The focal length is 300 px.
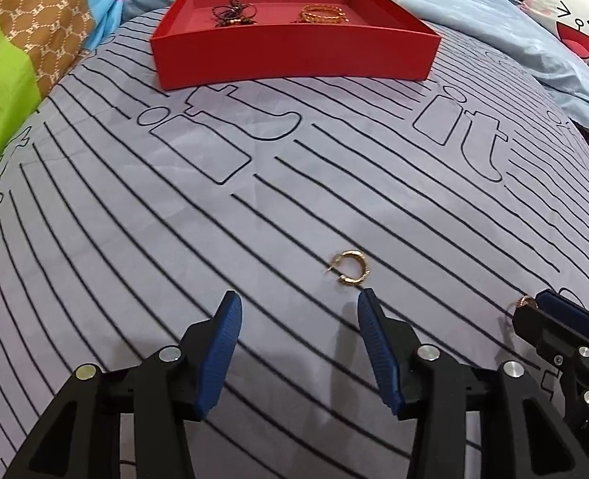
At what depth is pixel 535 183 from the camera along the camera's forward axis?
0.602 ft

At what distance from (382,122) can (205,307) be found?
0.17m

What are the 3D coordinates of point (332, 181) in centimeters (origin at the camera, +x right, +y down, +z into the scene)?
(2.2, -3.3, 16.9)

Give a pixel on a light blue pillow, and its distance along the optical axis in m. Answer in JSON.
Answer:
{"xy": [492, 28], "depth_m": 0.337}

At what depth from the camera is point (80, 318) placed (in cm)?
12.0

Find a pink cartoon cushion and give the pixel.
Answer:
(575, 24)

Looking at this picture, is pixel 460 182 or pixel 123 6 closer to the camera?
pixel 460 182

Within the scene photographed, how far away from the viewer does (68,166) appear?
0.16 m

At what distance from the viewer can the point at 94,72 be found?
0.23 metres

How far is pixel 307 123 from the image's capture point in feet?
0.63

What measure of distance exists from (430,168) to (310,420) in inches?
6.50

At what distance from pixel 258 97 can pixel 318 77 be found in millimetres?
61

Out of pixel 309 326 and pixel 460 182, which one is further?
pixel 460 182

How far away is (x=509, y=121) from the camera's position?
22.3cm

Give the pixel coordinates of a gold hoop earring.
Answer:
(350,268)

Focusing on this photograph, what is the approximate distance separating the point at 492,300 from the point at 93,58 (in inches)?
17.31

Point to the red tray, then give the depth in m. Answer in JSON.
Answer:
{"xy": [293, 63], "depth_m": 0.207}

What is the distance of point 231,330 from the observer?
4.15 inches

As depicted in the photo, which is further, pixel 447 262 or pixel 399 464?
pixel 447 262

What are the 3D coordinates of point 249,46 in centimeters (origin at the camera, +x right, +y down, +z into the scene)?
(-3.4, -14.2, 18.7)

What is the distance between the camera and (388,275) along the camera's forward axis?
144mm
